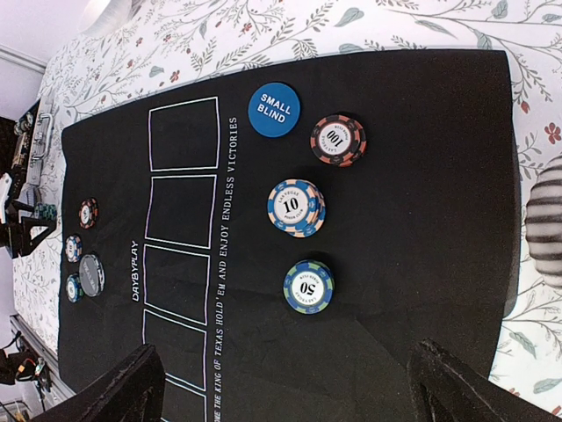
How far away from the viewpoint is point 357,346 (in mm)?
211

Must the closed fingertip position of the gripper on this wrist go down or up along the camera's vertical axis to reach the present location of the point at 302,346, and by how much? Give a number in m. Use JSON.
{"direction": "down", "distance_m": 0.061}

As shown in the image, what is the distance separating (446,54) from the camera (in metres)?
0.190

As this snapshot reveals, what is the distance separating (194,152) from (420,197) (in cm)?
21.5

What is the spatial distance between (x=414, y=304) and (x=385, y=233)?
0.190ft

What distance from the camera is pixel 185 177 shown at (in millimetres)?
296

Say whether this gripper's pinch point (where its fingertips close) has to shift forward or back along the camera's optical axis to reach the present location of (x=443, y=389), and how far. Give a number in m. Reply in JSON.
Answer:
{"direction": "back", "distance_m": 0.023}

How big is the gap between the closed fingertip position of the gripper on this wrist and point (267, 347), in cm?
16.5

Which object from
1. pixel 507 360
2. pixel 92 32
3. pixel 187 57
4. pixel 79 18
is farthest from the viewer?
pixel 79 18

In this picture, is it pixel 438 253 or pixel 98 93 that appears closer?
pixel 438 253

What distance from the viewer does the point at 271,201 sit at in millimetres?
232

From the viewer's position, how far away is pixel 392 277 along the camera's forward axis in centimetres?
20.7

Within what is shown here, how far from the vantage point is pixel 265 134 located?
0.256m

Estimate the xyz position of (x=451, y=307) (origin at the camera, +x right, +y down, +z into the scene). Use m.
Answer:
(0.123, 0.071, 0.185)

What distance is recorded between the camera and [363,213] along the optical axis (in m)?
0.221

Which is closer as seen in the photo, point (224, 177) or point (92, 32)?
point (224, 177)

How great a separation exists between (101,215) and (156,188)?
0.124m

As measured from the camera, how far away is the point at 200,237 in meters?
0.281

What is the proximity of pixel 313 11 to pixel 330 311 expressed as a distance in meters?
0.282

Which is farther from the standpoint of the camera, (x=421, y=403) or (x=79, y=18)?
(x=79, y=18)

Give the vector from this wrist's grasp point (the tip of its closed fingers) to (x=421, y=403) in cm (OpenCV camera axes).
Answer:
(4.7, 1.5, -1.2)

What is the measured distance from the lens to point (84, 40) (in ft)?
1.605

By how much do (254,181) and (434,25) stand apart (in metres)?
0.218

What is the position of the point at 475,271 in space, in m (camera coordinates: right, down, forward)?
(0.138, 0.044, 0.181)

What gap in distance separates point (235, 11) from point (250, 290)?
0.310 metres

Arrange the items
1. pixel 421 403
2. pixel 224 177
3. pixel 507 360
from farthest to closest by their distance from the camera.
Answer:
pixel 224 177 → pixel 507 360 → pixel 421 403

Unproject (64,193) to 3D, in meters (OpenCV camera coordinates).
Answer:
(-0.370, -0.027, 0.416)
